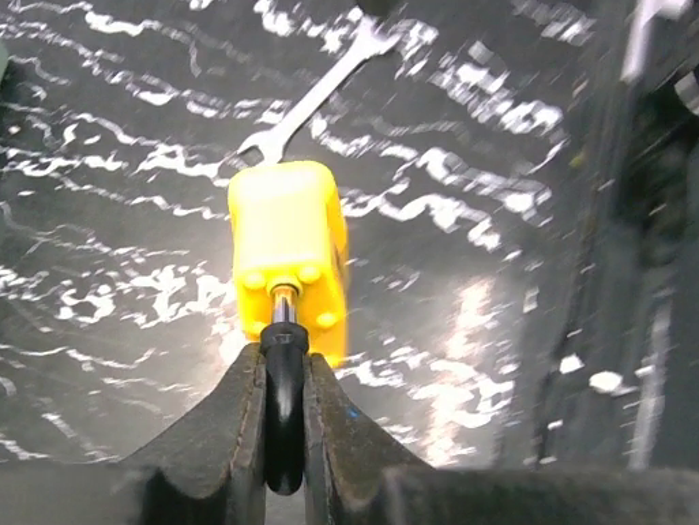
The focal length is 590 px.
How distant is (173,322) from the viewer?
0.44 metres

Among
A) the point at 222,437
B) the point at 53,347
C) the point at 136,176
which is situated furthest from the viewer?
the point at 136,176

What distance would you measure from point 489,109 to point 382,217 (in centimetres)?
13.4

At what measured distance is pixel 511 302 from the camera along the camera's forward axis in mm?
470

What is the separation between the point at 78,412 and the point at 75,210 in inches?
6.34

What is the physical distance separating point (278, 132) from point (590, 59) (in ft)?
0.91

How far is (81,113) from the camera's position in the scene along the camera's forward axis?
484 millimetres

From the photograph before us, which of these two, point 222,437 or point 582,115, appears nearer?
point 222,437

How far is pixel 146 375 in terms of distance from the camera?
43.0 cm

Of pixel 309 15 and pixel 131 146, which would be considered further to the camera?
pixel 309 15

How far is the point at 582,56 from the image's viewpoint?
21.09 inches

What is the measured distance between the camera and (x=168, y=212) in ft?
1.53

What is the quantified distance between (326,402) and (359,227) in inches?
14.80

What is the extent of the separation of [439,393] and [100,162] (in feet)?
1.08

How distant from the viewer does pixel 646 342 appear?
47.0 centimetres

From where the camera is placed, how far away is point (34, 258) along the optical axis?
44.7cm

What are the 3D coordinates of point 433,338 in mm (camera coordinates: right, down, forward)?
(63, 59, 457)

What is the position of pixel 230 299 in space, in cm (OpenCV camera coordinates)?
(-9.3, 2.9, 45.2)

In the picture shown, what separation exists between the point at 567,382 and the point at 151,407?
314mm

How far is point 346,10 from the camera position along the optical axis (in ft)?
1.74

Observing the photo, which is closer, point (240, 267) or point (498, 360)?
point (240, 267)

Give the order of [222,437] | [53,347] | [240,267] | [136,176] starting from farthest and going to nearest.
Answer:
[136,176] > [53,347] > [240,267] > [222,437]

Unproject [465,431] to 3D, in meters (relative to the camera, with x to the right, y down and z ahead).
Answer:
(0.085, 0.125, 0.440)
